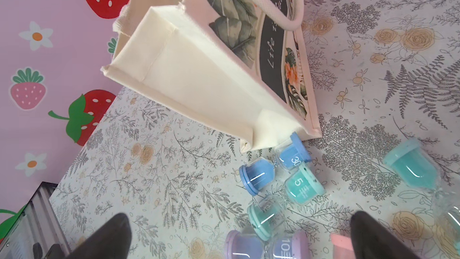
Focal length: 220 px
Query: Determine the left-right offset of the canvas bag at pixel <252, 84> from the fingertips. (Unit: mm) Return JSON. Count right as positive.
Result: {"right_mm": 12}
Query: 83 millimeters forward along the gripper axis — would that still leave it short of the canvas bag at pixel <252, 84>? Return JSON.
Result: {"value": true}
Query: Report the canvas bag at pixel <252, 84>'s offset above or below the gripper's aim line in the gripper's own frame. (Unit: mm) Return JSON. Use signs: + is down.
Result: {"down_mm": -1}
